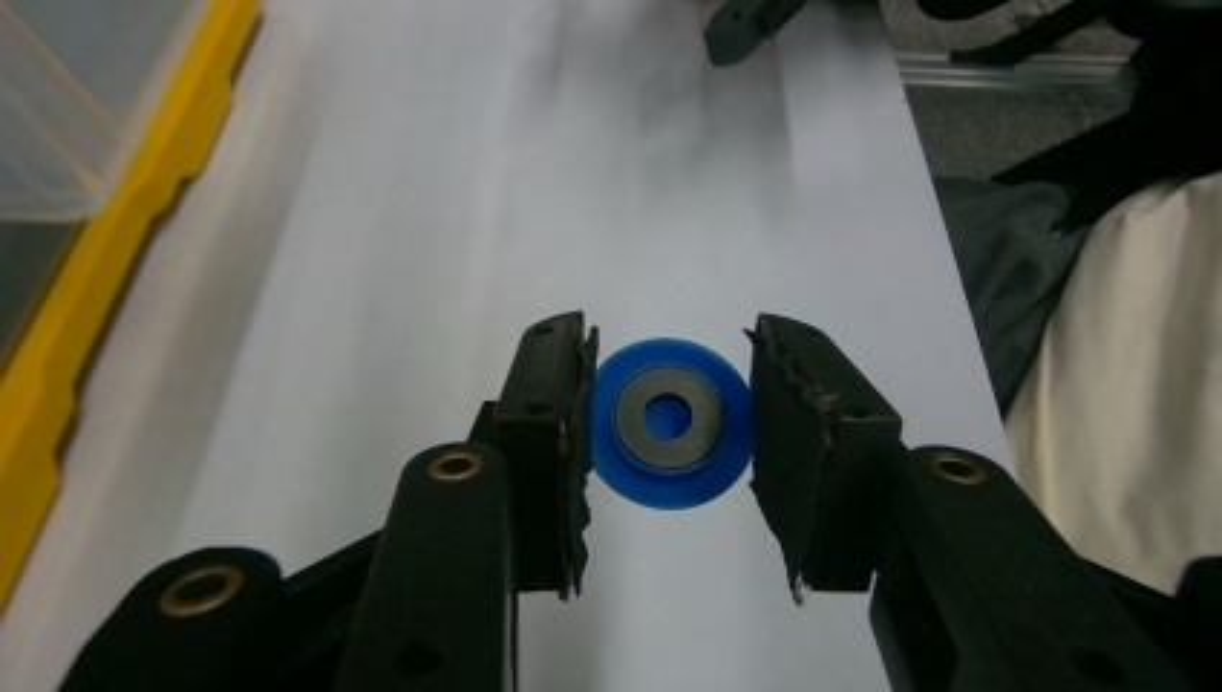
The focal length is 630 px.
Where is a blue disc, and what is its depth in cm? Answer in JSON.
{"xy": [664, 488], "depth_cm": 8.7}
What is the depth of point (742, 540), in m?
0.202
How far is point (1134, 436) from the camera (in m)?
0.245
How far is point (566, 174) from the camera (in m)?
0.280
